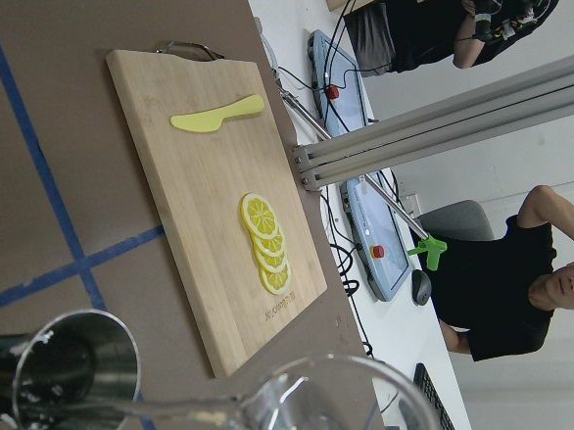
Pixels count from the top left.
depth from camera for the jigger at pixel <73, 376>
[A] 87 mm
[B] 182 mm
B
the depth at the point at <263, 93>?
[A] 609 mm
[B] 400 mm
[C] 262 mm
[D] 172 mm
A
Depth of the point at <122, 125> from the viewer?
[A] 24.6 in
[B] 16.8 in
B
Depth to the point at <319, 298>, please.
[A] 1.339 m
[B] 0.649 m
B
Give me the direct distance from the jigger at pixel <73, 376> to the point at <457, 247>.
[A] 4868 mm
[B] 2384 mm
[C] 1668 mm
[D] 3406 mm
C
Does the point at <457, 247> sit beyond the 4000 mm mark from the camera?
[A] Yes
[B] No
B
